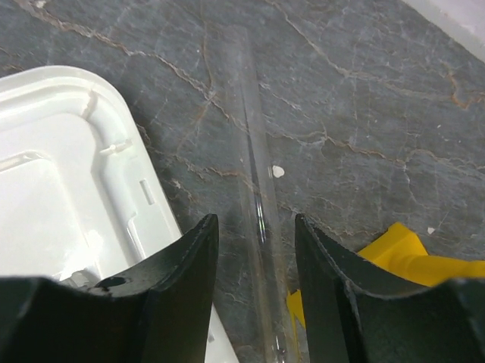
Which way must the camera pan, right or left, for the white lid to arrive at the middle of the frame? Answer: left
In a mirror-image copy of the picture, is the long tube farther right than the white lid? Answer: no
